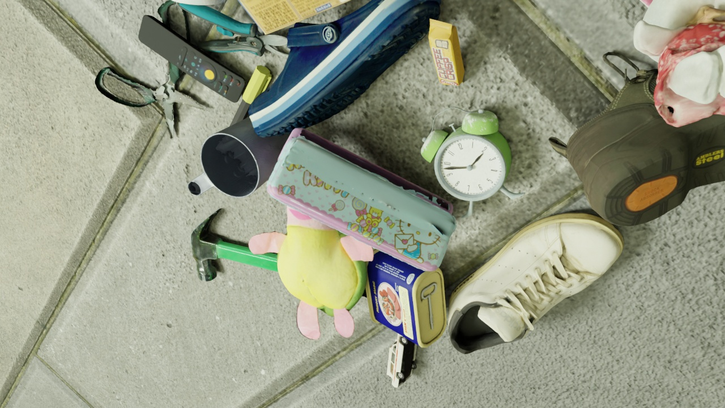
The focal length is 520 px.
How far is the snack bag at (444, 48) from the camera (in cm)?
52.7
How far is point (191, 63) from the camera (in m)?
0.661
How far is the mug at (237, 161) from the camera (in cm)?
67.1
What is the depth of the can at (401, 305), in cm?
67.6
